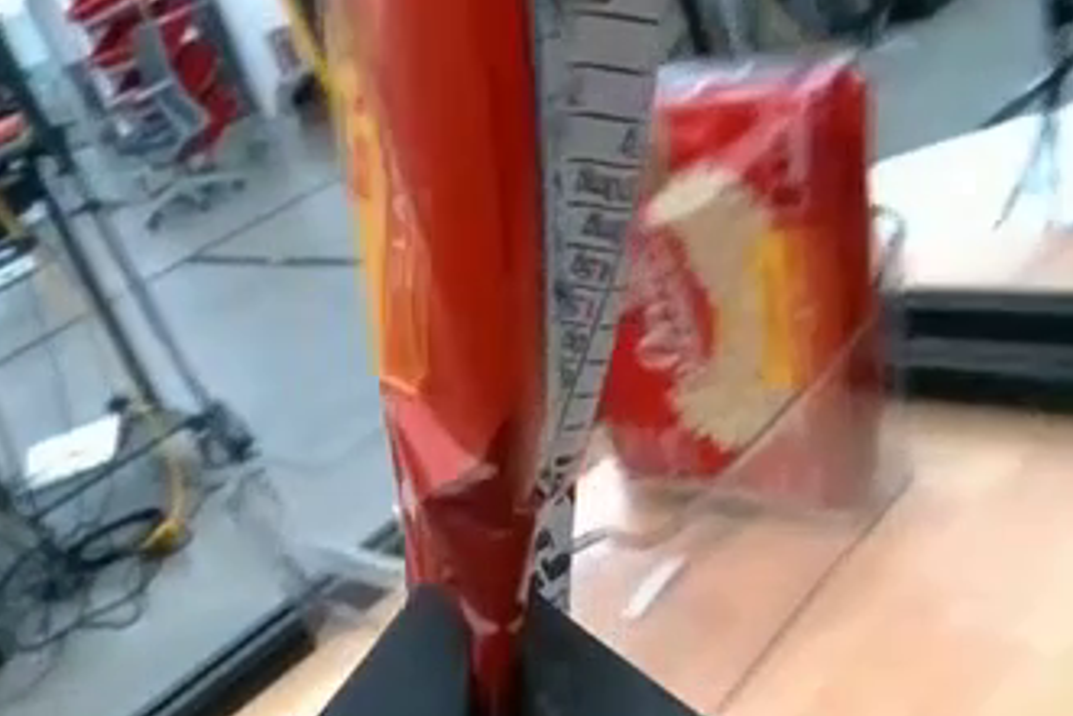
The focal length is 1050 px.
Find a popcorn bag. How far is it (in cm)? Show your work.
Location: (743, 396)
Edge pixels: (742, 66), (742, 490)
Size in the image = 490 - 66 = 424 px
Real size ≈ 16.2 cm
Depth = focal length × real size / size in the image = 1050 × 16.2 / 424 = 40.1 cm
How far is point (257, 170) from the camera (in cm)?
594.6
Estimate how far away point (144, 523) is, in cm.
267.7
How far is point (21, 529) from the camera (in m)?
2.717
